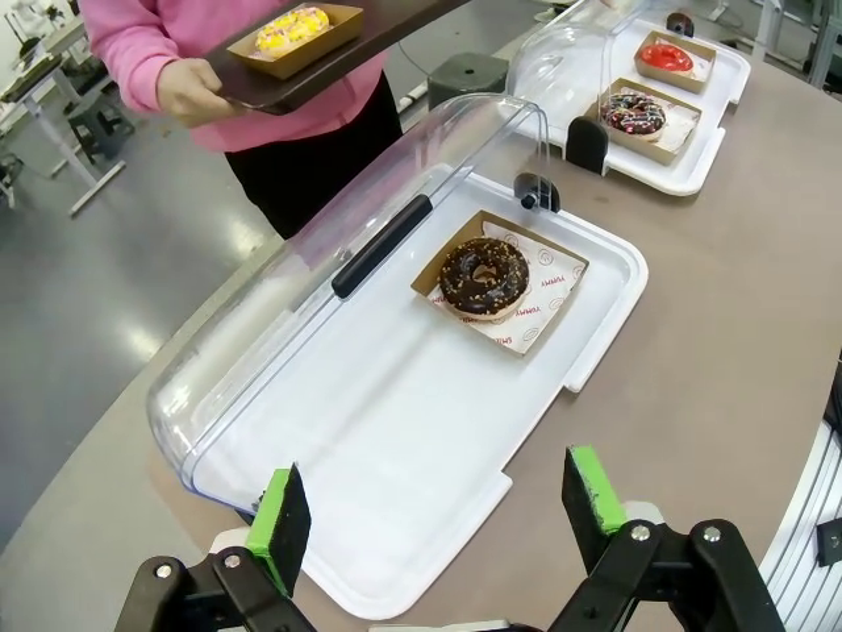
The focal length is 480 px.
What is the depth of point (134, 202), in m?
2.272
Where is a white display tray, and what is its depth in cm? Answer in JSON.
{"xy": [401, 414], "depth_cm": 45.8}
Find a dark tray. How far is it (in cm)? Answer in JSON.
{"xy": [270, 99], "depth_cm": 39.4}
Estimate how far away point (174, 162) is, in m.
2.394
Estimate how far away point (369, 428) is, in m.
0.456
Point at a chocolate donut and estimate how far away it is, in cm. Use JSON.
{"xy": [483, 277], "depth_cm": 49.1}
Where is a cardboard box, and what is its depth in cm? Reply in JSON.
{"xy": [691, 46], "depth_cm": 66.2}
